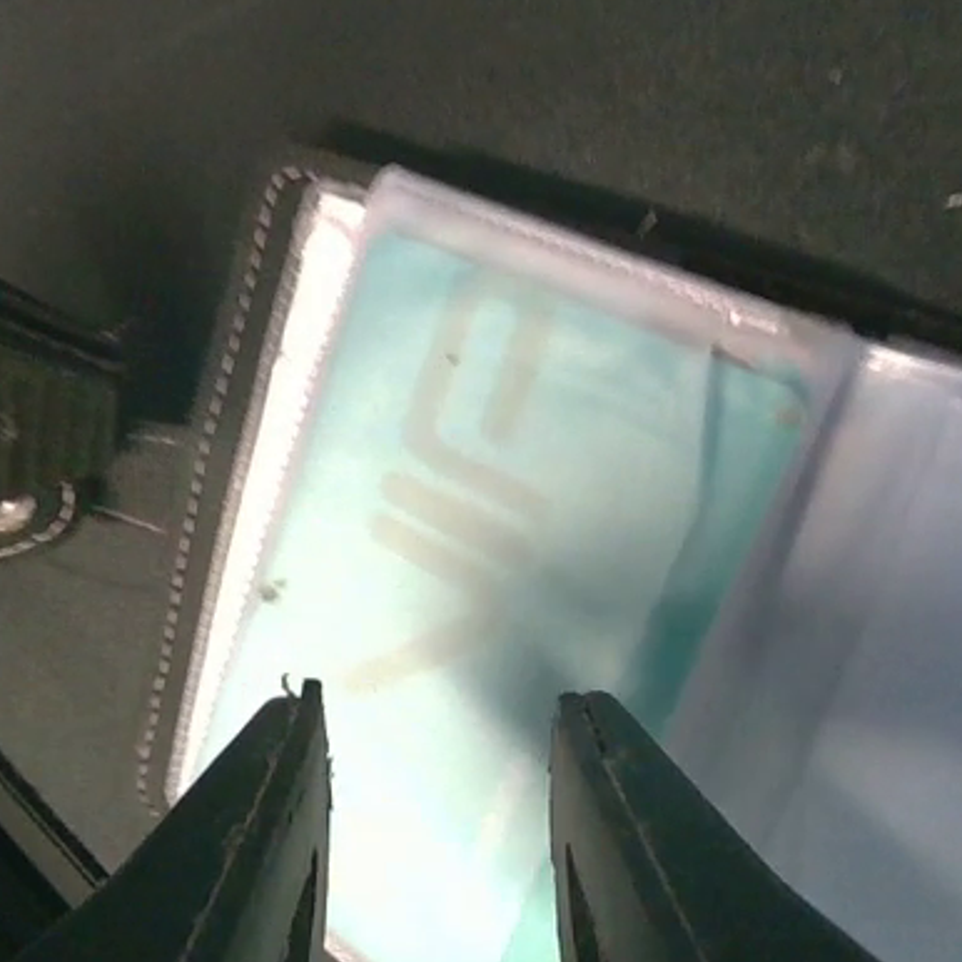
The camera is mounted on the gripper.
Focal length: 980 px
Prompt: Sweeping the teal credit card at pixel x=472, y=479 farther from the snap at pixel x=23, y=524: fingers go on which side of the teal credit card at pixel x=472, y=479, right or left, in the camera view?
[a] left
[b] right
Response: [a]

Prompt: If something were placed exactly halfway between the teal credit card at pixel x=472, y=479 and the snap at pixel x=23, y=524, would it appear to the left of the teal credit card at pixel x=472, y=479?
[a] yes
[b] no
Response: [a]

